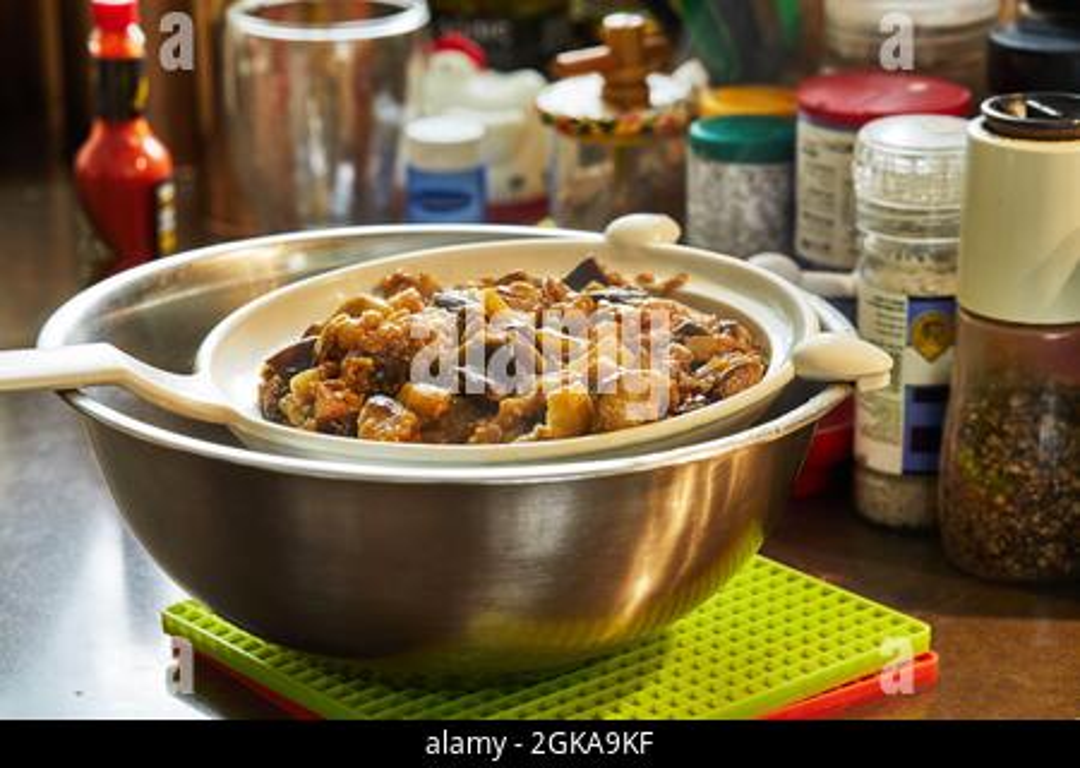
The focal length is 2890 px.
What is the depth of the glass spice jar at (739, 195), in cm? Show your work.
Edge pixels: (742, 114), (742, 258)
True span: about 5.8 cm
Apparent span = 258 - 114 = 144 px
Distance = focal length * true span / apparent span = 2890 * 5.8 / 144 = 116.4 cm
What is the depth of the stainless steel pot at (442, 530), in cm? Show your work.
Edge pixels: (60, 393), (849, 393)
True span: about 23.3 cm
Apparent span = 849 - 60 = 789 px
Distance = focal length * true span / apparent span = 2890 * 23.3 / 789 = 85.3 cm
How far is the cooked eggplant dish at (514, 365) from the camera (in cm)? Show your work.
Edge pixels: (261, 371), (761, 336)
True span: about 15.6 cm
Apparent span = sqrt((761 - 261)^2 + (371 - 336)^2) = 501 px
Distance = focal length * true span / apparent span = 2890 * 15.6 / 501 = 90.0 cm
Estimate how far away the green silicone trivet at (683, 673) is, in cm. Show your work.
Edge pixels: (167, 635), (930, 635)
True span: about 24.4 cm
Apparent span = 930 - 167 = 763 px
Distance = focal length * true span / apparent span = 2890 * 24.4 / 763 = 92.4 cm
